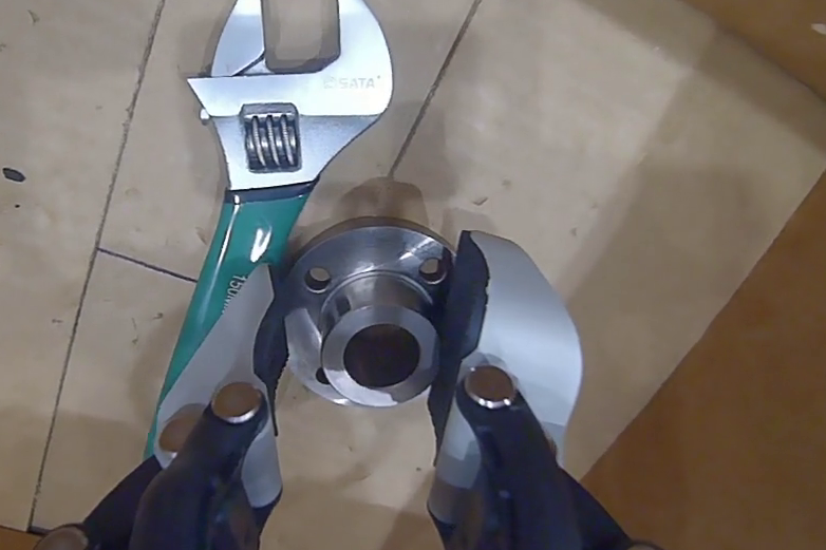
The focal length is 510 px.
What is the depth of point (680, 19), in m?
0.115
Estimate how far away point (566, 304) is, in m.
0.148
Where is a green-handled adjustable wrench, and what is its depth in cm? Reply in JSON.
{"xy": [279, 125], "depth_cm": 11.2}
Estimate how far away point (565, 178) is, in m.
0.131
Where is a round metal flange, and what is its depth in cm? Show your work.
Position in the image: (363, 307)
Opposite edges: (350, 404), (377, 219)
Apparent size = √((377 - 350)² + (404 - 219)²) = 187 px
Actual size ≈ 4.3 cm
Depth = focal length · actual size / apparent size = 510 · 4.3 / 187 = 11.7 cm
